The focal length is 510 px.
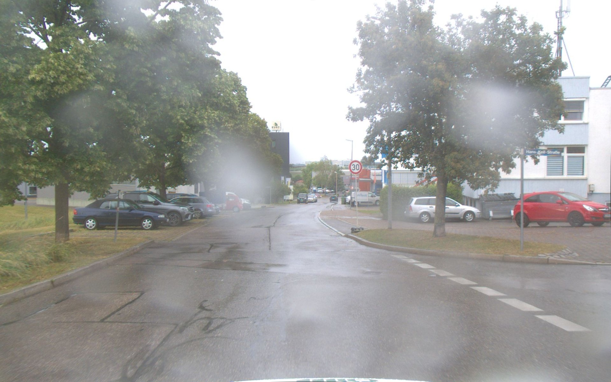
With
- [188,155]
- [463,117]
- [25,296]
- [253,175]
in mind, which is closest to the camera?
[25,296]

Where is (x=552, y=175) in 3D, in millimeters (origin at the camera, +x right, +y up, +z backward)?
(15351, 756, -32519)

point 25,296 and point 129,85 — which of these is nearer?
point 25,296

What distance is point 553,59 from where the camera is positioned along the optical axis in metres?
14.5

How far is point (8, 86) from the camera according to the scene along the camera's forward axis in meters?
11.1

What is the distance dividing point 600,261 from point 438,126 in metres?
6.80

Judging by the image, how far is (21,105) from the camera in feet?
35.8

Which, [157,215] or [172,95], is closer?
[172,95]

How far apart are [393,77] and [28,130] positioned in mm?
8700

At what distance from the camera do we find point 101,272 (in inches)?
396

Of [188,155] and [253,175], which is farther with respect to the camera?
[253,175]

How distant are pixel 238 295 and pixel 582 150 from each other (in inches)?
1376

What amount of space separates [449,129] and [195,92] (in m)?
7.47

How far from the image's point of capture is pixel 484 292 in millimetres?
7888

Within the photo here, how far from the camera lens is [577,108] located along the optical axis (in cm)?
3213

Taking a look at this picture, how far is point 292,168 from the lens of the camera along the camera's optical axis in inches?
874

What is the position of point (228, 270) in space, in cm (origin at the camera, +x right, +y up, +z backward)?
(-164, -156, -1021)

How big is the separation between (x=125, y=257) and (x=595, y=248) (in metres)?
11.8

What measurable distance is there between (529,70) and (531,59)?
0.90 meters

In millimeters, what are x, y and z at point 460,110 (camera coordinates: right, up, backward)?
(3970, 1944, -13547)

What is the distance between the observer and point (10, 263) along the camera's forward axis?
29.8ft

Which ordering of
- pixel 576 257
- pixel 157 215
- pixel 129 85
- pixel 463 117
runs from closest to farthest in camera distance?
pixel 576 257, pixel 129 85, pixel 463 117, pixel 157 215

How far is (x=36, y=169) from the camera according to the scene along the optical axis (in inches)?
420
